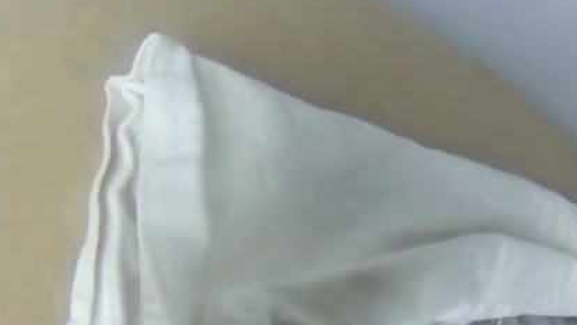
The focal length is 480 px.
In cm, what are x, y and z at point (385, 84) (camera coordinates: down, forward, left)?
(-5.3, 31.8, -6.5)

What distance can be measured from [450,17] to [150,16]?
0.41m

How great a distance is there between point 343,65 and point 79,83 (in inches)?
6.58

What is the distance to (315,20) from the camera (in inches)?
12.01

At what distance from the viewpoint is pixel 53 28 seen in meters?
0.19

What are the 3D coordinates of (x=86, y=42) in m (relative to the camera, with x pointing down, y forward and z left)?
(-0.055, 0.197, 0.088)

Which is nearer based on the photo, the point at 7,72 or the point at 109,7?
the point at 7,72

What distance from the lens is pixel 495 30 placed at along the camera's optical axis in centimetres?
54.5

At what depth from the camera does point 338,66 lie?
0.29 metres

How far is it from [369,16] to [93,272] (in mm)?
280

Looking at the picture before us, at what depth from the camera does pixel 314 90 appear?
27.0cm

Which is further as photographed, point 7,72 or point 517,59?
point 517,59

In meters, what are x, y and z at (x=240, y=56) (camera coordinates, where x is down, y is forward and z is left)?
(-0.056, 0.248, 0.025)

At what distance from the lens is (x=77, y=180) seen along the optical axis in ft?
0.55

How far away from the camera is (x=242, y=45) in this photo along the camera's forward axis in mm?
253

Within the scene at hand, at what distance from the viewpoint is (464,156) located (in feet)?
1.12

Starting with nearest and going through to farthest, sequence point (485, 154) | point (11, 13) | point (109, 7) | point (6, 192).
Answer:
point (6, 192) < point (11, 13) < point (109, 7) < point (485, 154)

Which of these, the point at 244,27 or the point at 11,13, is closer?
the point at 11,13

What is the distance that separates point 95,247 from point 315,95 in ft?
0.51

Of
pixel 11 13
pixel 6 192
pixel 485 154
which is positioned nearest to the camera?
pixel 6 192

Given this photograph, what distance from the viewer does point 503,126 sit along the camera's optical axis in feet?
1.36

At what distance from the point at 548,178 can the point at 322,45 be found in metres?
0.29

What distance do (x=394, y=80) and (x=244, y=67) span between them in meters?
0.13
